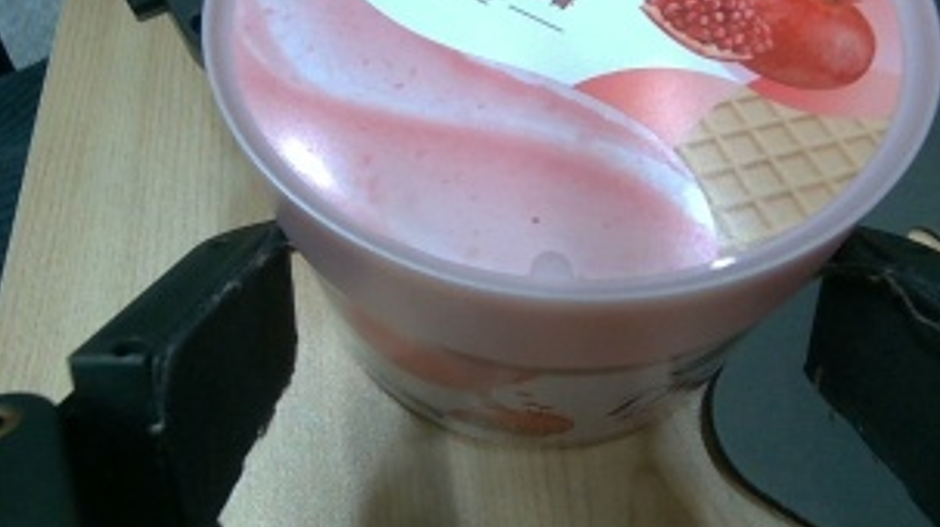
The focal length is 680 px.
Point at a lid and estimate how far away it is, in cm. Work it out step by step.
Pixel: (575, 63)
Edge pixels: (212, 74), (938, 74)
Apparent span = 938 - 212 = 726 px
Real span ≈ 8.0 cm
Depth = focal length · real span / apparent span = 680 · 8.0 / 726 = 7.5 cm
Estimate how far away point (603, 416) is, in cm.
9.4
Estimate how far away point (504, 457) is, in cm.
12.6
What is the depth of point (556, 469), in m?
0.125
